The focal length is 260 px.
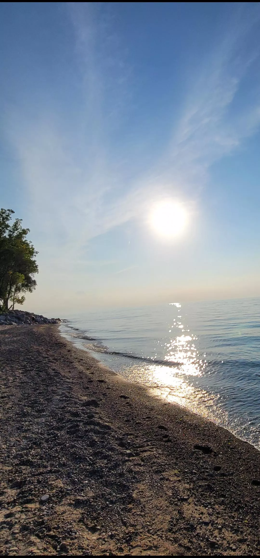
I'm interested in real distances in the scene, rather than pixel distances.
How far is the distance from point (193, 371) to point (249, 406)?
520 centimetres

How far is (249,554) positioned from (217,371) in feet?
34.7

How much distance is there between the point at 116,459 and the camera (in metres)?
5.09

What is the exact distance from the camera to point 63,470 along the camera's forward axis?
4.67m

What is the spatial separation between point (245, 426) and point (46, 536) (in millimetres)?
5929

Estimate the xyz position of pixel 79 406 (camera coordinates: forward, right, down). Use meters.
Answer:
(7.94, -1.57, 3.96)

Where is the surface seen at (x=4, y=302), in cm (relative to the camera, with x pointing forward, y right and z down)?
(5206, -2553, 483)

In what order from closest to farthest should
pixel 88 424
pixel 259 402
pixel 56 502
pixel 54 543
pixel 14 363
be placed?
pixel 54 543 < pixel 56 502 < pixel 88 424 < pixel 259 402 < pixel 14 363

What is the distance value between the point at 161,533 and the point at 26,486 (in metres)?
2.26

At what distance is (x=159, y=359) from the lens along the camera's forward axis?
663 inches

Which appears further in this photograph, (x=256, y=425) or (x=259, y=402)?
(x=259, y=402)

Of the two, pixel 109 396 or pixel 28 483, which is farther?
pixel 109 396

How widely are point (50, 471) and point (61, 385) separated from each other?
224 inches

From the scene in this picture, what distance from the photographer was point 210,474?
15.8ft

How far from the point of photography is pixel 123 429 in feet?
21.6

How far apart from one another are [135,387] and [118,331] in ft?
78.6

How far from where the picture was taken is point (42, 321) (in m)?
57.4

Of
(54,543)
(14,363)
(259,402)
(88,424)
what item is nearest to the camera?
(54,543)

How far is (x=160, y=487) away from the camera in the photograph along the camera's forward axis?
4320 mm

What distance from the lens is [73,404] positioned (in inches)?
317

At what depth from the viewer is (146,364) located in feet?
51.8

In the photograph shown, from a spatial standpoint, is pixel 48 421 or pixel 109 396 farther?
pixel 109 396

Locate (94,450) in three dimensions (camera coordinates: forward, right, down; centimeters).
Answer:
(540, -76, 362)
